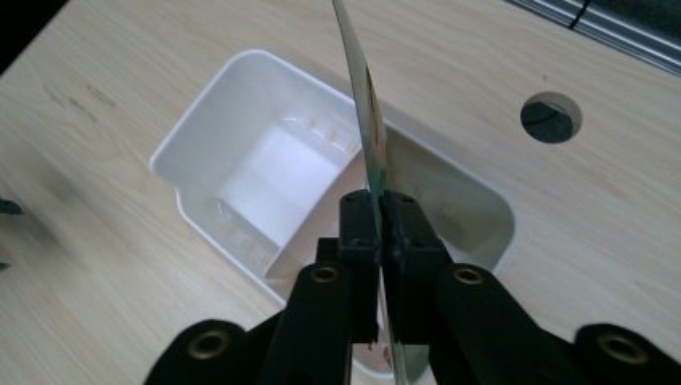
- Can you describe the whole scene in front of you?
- I'm looking down at a light wood-grain tabletop with a white plastic container that has a divider inside. My black gripper fingers are closed on a thin, flat item seen from its edge. There is a round hole in the tabletop to the right, and metal rails are visible in the top right corner.
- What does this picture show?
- My black gripper is holding a thin, flat item edge-on above a white divided plastic container on a light wood-grain surface.
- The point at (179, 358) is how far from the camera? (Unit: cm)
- Around 5.3 cm.
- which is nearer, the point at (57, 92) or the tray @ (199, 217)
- The tray @ (199, 217) is closer.
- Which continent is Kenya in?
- Kenya is in Africa.
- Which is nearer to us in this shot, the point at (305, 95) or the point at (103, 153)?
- The point at (305, 95) is nearer the lens.
